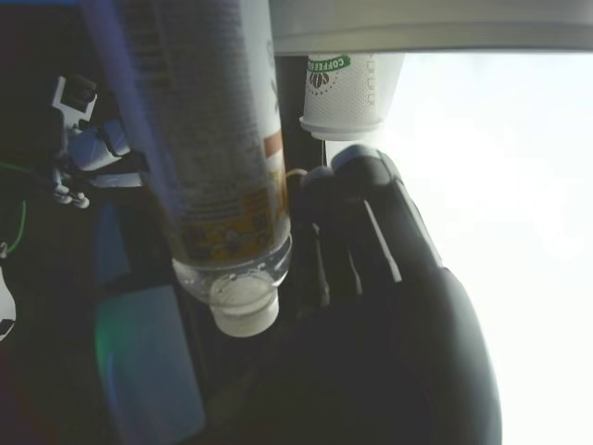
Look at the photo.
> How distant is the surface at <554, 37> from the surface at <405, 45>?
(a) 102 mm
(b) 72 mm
b
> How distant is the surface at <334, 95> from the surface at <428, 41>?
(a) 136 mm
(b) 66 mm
a
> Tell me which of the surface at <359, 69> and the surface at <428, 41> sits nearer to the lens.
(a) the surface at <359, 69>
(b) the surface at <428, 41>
b
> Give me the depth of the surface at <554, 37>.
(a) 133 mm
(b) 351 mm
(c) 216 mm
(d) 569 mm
a
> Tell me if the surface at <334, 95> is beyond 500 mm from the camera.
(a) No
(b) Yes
a
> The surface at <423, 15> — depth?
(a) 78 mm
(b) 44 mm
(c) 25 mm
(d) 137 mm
d
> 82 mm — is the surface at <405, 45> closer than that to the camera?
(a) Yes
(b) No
b
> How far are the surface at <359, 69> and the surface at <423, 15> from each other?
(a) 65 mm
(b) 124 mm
b
